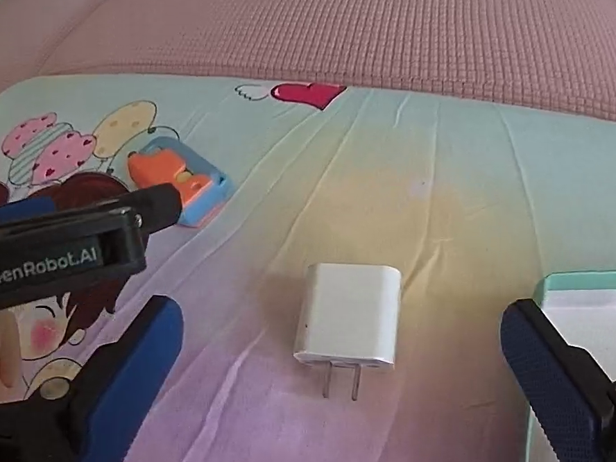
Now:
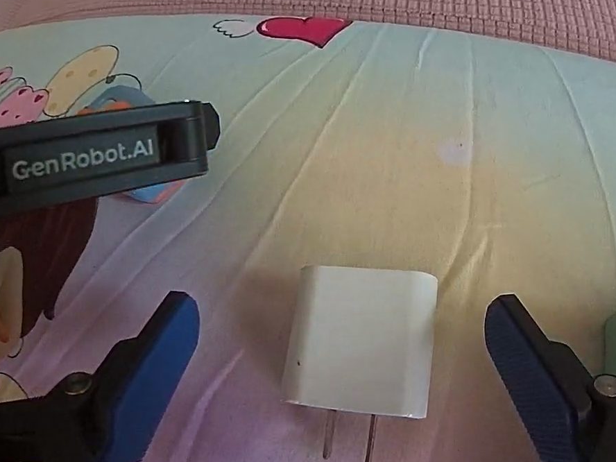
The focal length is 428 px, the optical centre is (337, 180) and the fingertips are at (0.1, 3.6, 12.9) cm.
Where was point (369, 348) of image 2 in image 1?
[354, 317]
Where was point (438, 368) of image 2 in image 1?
[404, 335]
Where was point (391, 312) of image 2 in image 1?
[369, 295]
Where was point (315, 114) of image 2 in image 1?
[317, 161]
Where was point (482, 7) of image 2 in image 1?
[452, 71]
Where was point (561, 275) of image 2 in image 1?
[496, 274]
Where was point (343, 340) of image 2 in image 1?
[336, 316]
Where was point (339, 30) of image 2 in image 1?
[336, 95]
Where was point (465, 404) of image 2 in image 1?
[425, 361]
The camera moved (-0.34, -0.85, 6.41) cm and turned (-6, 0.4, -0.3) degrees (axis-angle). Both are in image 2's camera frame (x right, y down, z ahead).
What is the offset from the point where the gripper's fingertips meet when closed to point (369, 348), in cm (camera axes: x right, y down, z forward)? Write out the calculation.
In image 1: (354, 317)
Lens distortion: small
Without the rotation = (354, 317) rotated by (6, -0.4, 0.3) degrees = (350, 269)
Shift in y = 269 − 348 = -79 px
Pixels from centre = 269 − 180 = 89 px
Depth = (focal length × move down − pixels from centre × move ahead) / shift = (428 × (-0.85) − 89 × 6.41) / (-79) = (-363.8 − 570.49) / (-79) = -934.29 / (-79) = 11.8 cm
Right of the camera ≈ 0.9 cm
Down from the camera ≈ 4.9 cm
From the fingertips = (right, down, depth) − fingertips = (0.9, 4.9, 11.8) − (0.1, 3.6, 12.9) = (0.8, 1.3, -1.1) cm
If I closed now, would that point be between the fingertips? yes
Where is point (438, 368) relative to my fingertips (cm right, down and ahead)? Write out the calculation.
In image 1: (404, 335)
Lens distortion: noticeable, but triangulation still works here
Without the rotation = (404, 335) rotated by (6, -0.4, 0.3) degrees = (398, 286)
Shift in y = 286 − 368 = -82 px
Pixels from centre = 286 − 180 = 106 px
Depth = (focal length × move down − pixels from centre × move ahead) / shift = (428 × (-0.85) − 106 × 6.41) / (-82) = (-363.8 − 679.46) / (-82) = -1043.26 / (-82) = 12.7 cm
Right of the camera ≈ 3.3 cm
Down from the camera ≈ 6.1 cm
From the fingertips = (right, down, depth) − fingertips = (3.3, 6.1, 12.7) − (0.1, 3.6, 12.9) = (3.2, 2.5, -0.2) cm
If I closed now, would that point be between the fingertips? no
